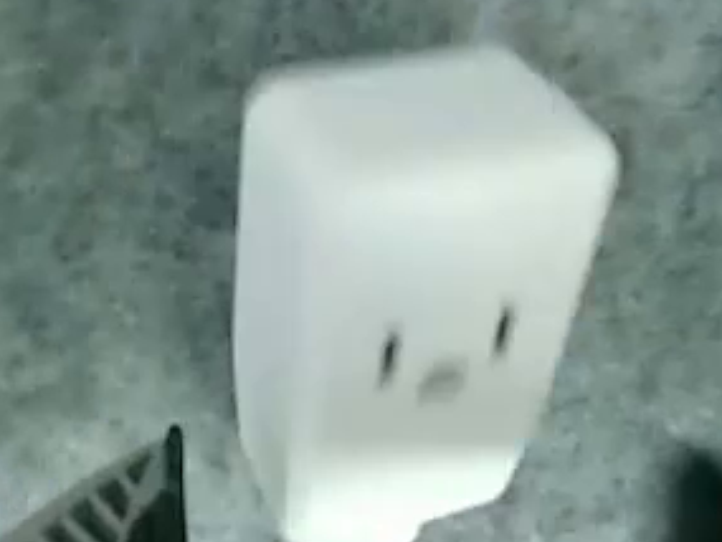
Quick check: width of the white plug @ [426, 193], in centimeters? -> Something like 3.3 centimeters.
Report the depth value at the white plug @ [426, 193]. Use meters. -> 0.096 meters.
